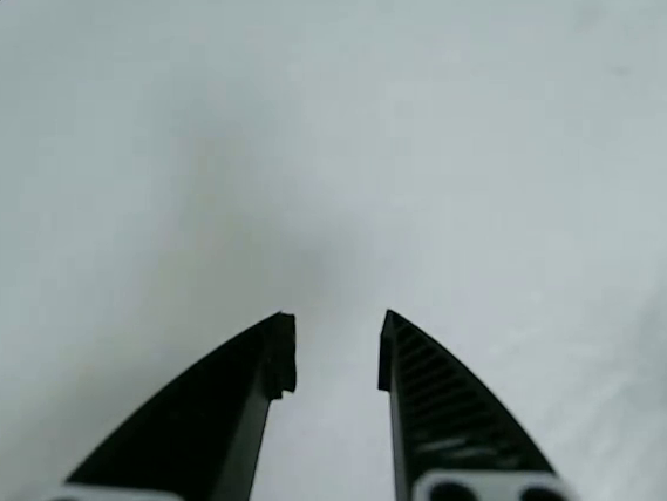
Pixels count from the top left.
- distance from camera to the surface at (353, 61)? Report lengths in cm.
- About 27.0 cm.
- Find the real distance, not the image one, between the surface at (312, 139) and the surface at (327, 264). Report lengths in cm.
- Close to 6.6 cm.
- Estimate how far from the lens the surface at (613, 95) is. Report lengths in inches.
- Its depth is about 9.8 in.
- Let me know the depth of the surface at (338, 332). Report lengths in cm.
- Around 21.2 cm.
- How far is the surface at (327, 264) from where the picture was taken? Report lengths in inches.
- The surface at (327, 264) sits about 8.9 in away.
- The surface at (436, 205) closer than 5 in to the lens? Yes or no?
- No
